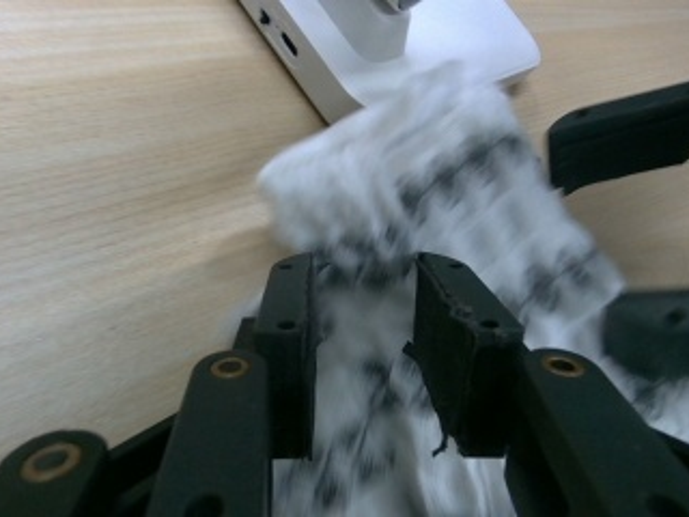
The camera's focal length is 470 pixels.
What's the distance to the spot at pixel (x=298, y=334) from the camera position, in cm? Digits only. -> 6.8
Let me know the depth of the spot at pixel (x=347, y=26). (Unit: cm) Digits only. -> 14.3
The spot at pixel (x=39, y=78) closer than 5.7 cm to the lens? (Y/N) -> N
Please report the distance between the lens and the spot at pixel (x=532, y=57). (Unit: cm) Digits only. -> 19.9
